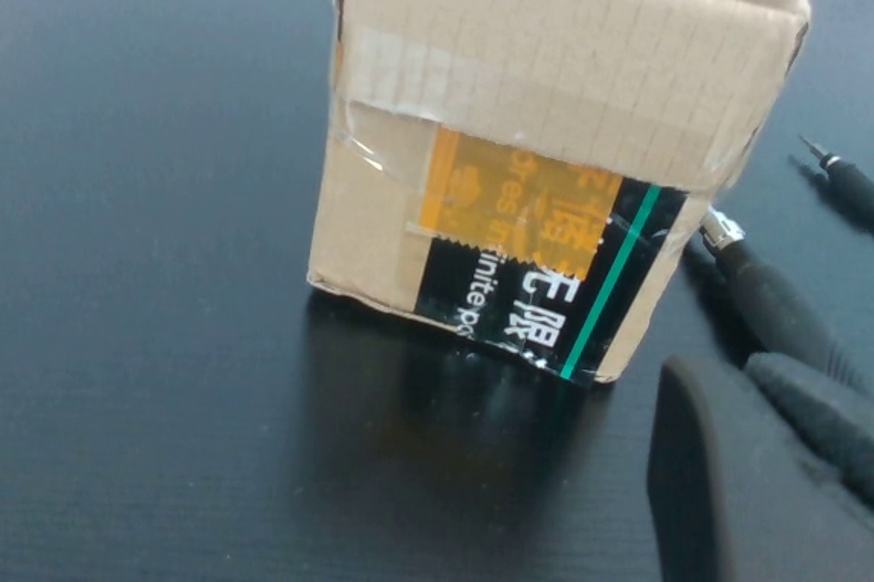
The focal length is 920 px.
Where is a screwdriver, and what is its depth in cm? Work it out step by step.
Position in the image: (775, 298)
Edges: (752, 336), (800, 293)
Size in the image = √((800 − 752)² + (336 − 293)²) = 64 px
Real size ≈ 2.0 cm
Distance = focal length × real size / size in the image = 920 × 2.0 / 64 = 28.8 cm
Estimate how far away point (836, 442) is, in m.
0.092
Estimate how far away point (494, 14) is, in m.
0.219
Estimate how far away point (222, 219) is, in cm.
32.3
